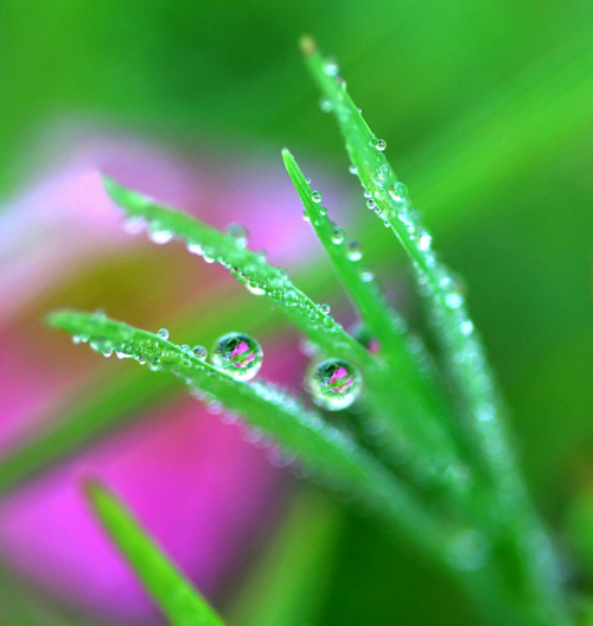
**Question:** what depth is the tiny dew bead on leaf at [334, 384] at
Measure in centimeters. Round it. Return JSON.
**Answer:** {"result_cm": 4}

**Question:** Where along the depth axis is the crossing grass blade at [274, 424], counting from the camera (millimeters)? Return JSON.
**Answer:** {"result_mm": 45}

